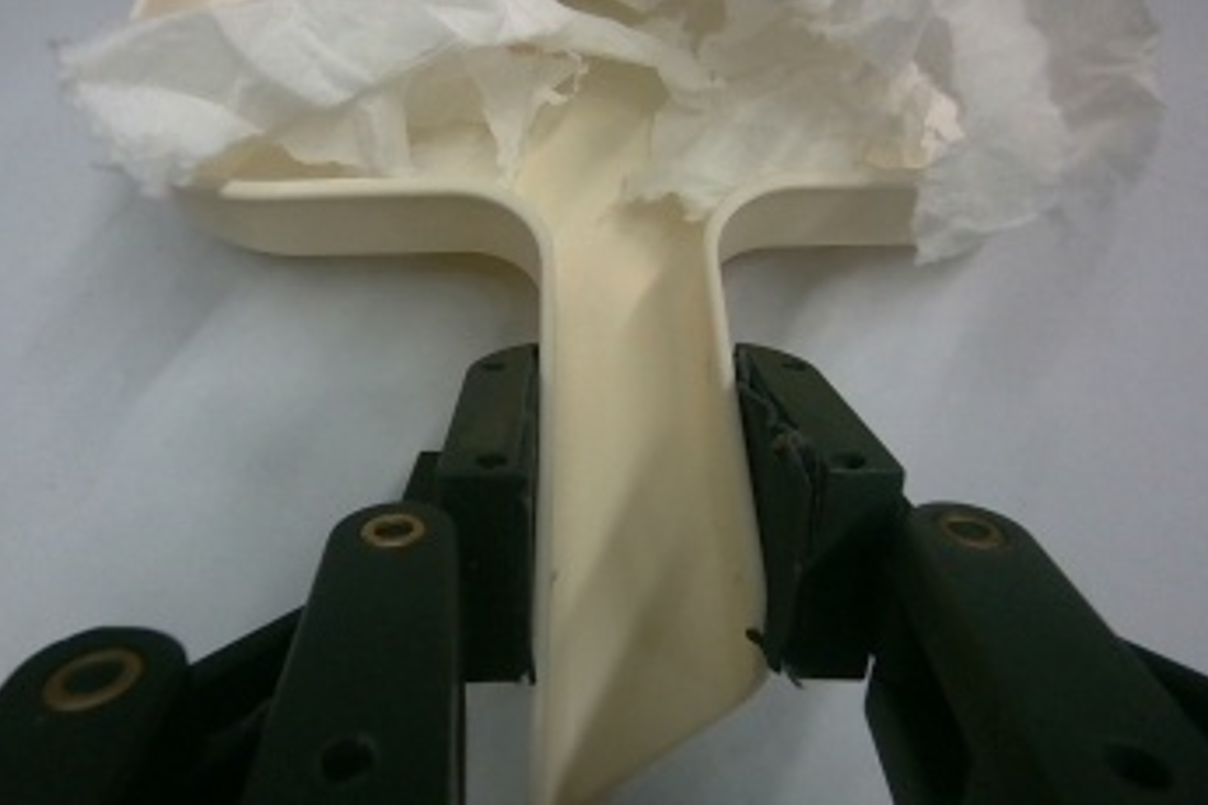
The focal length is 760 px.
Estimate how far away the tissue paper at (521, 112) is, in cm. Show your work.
Real size ≈ 14.5 cm
Edge pixels: (89, 112), (1157, 112)
Size in pixels = 1157 - 89 = 1068 px
Distance from the camera = focal length * real size / size in pixels = 760 * 14.5 / 1068 = 10.3 cm
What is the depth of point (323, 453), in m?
0.131
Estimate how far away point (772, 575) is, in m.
0.079
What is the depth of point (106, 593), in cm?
12.1
